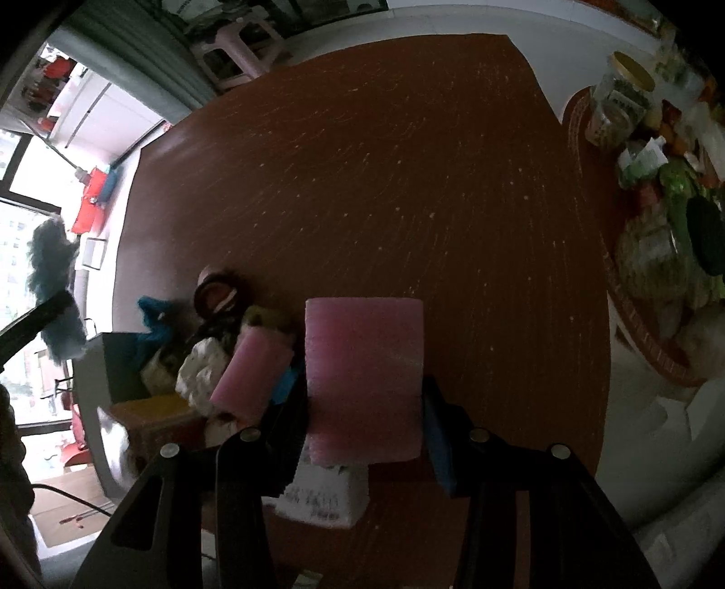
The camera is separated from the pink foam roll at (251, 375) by 20 centimetres.
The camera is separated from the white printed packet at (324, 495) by 18 centimetres.
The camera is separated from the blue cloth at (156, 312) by 30 centimetres.
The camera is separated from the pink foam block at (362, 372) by 10 centimetres.
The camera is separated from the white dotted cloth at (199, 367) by 22 centimetres.
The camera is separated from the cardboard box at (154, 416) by 18 centimetres.
